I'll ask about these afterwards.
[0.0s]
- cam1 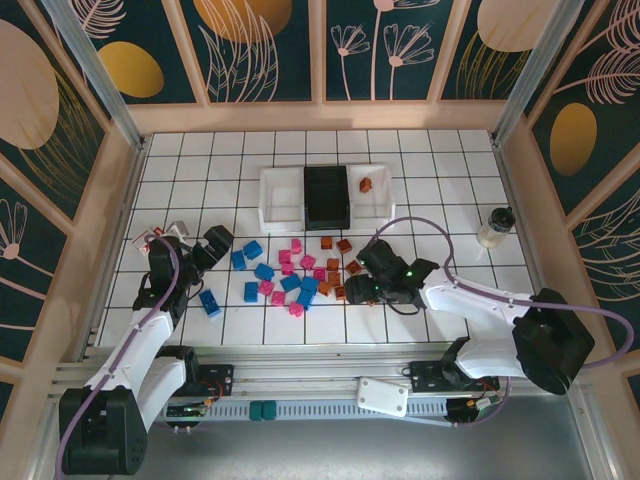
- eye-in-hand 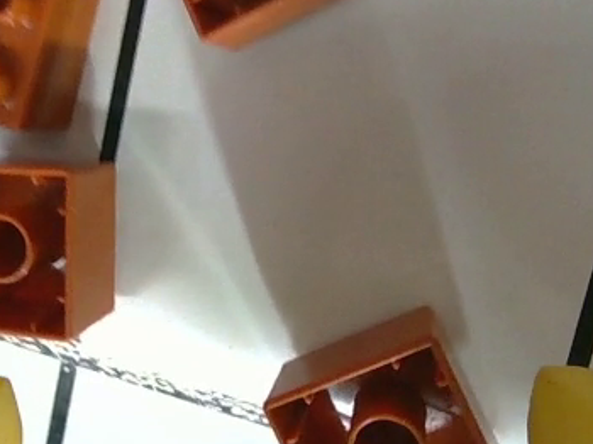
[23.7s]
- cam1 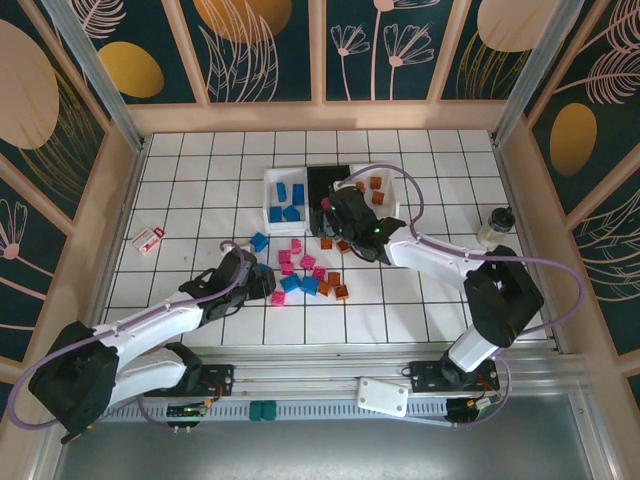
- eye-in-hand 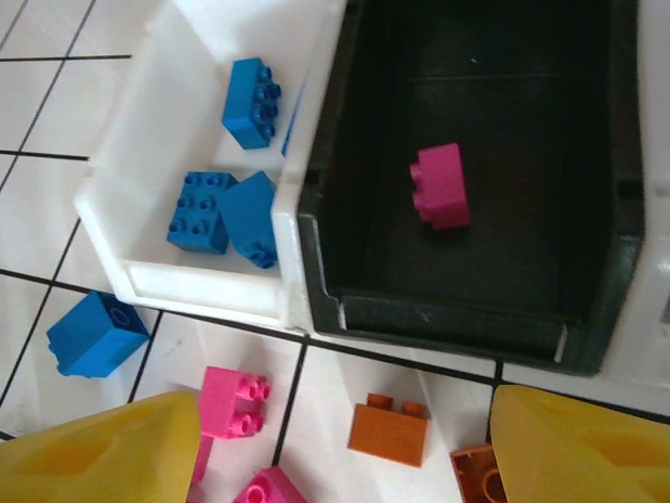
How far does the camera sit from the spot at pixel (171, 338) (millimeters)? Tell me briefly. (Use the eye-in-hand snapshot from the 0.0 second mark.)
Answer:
It's roughly 143 millimetres from the lens.
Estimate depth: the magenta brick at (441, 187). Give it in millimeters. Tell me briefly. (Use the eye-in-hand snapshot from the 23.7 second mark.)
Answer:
Close to 205 millimetres.
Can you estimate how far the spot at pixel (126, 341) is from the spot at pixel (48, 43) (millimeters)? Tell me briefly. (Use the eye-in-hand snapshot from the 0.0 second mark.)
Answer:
My estimate is 64 millimetres.
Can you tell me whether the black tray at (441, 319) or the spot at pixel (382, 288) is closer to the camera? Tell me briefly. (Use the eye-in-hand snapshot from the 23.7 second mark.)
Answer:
The black tray at (441, 319) sits closer.
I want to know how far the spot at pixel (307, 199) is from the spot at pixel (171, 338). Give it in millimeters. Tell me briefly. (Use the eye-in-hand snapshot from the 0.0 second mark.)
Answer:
The distance is about 42 millimetres.
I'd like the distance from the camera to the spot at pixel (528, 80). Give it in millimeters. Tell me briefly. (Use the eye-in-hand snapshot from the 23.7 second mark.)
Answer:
I'd estimate 246 millimetres.
